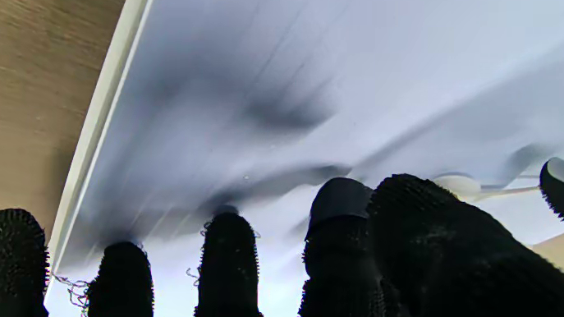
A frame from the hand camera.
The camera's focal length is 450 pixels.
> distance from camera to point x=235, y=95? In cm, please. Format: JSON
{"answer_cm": 10.4}
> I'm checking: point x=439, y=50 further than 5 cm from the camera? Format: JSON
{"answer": true}
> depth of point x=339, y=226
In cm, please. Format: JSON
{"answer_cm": 12.7}
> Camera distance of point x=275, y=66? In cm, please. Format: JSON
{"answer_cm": 10.1}
